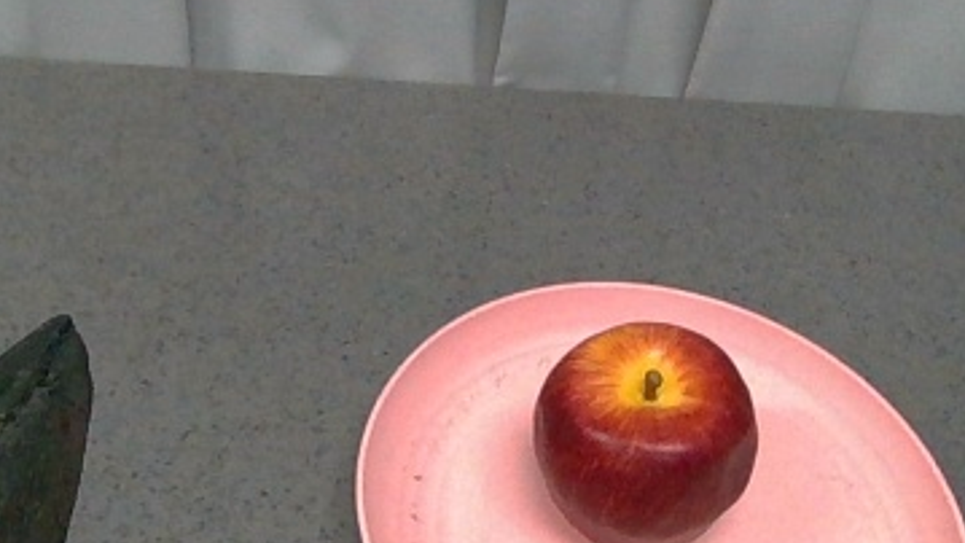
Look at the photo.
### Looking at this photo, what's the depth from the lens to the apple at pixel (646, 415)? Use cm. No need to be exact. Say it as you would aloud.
Thirty-seven centimetres.

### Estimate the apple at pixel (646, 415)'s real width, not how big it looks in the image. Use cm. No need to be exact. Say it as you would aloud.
Eight centimetres.

